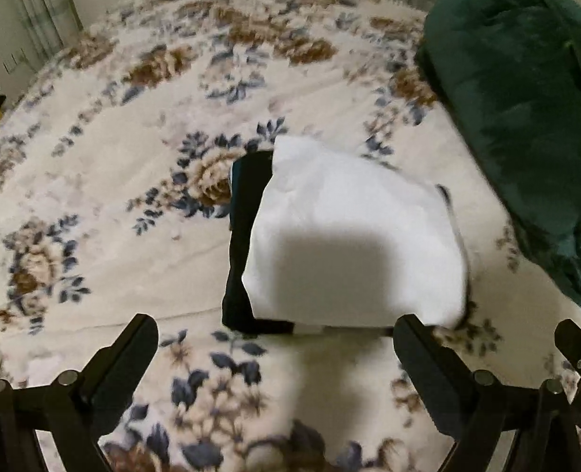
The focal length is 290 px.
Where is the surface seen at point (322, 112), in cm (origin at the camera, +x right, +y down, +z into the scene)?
(5.1, -18.8, 41.5)

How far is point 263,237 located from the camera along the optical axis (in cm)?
22.8

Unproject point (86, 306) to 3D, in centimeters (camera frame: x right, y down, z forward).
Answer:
(-23.1, 8.3, 26.5)

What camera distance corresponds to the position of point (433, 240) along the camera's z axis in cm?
27.1

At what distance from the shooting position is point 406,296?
0.25 metres

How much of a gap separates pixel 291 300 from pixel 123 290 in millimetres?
191

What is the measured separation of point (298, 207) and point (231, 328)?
134 mm

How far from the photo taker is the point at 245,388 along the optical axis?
26.5 centimetres

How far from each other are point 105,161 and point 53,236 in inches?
5.30

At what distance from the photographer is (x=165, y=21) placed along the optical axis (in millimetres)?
558

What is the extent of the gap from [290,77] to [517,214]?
0.44 meters

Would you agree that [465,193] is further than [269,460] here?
Yes

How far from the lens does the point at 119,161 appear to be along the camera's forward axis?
35.5 centimetres

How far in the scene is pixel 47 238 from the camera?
0.963 ft

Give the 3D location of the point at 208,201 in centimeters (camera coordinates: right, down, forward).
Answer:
(-9.8, -4.1, 33.7)

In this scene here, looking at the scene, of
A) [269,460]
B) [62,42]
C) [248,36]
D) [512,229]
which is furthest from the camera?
[62,42]

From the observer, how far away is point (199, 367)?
269mm

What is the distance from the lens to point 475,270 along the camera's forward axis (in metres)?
0.34

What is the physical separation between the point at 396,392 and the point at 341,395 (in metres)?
0.06

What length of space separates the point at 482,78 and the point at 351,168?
0.32 meters

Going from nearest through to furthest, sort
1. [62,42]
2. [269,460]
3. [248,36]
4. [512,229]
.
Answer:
1. [269,460]
2. [512,229]
3. [248,36]
4. [62,42]

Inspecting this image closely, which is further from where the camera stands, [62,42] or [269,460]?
[62,42]
